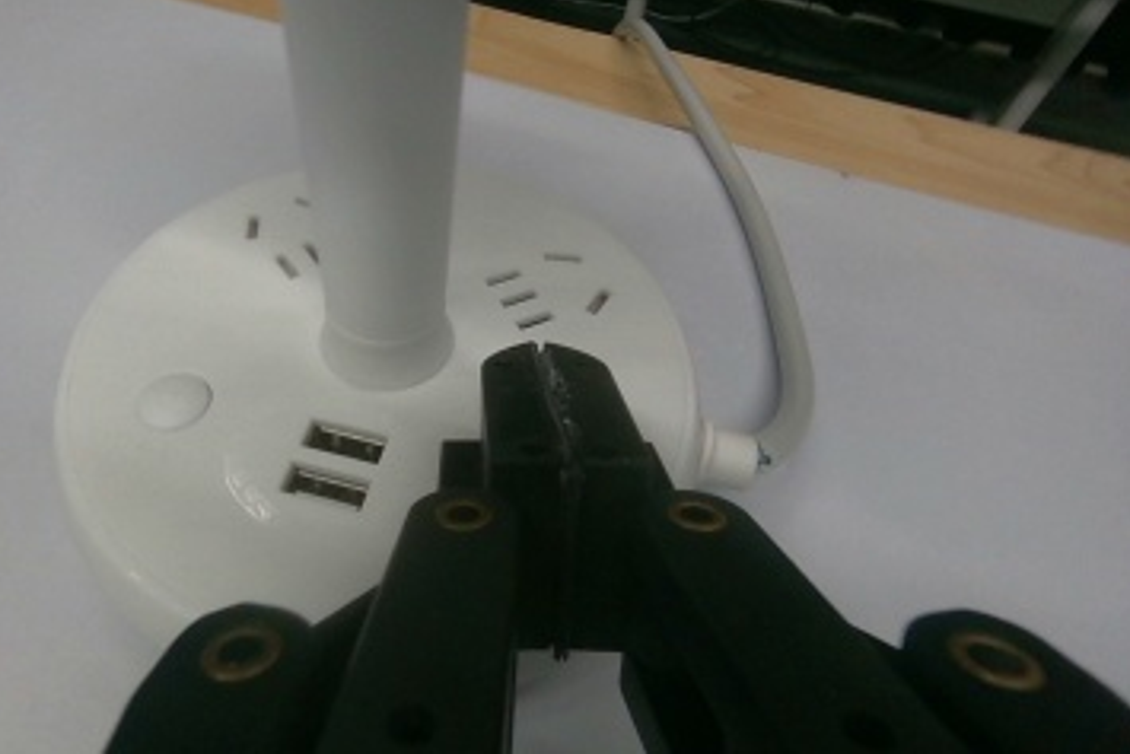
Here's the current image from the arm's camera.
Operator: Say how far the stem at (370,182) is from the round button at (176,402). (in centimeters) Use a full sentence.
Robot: The direct distance between the stem at (370,182) and the round button at (176,402) works out to 5.4 centimeters.
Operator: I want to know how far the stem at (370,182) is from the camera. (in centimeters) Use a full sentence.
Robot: The depth of the stem at (370,182) is 9.2 centimeters.
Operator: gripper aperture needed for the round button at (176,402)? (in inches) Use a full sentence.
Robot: To fit around the round button at (176,402), the fingers should spread 0.5 inches.
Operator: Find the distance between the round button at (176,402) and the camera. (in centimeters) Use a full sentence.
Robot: Along the camera's viewing axis, the round button at (176,402) is 11.8 centimeters out.
